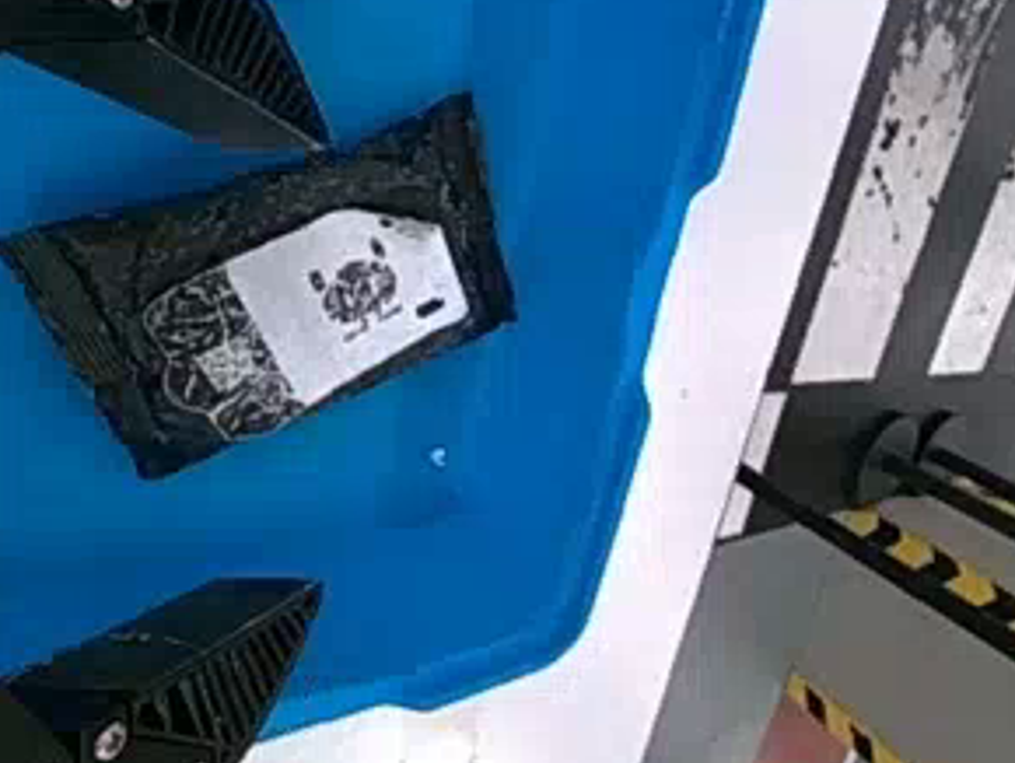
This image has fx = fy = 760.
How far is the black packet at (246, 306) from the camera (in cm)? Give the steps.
Physical span: about 13.5 cm
Edges: (70, 361), (491, 230)
Span in the image = sqrt((491 - 70)^2 + (361 - 230)^2) = 441 px
Distance = focal length * physical span / span in the image = 760 * 13.5 / 441 = 23.3 cm
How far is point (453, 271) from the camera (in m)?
0.263
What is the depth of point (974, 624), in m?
1.392
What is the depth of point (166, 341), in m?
0.210
